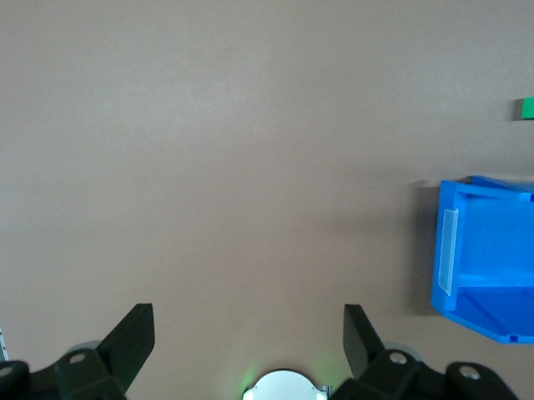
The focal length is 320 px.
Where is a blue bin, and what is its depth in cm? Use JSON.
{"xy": [482, 283], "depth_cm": 62.7}
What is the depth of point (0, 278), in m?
0.715
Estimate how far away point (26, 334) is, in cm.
74.0
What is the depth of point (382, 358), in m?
0.106
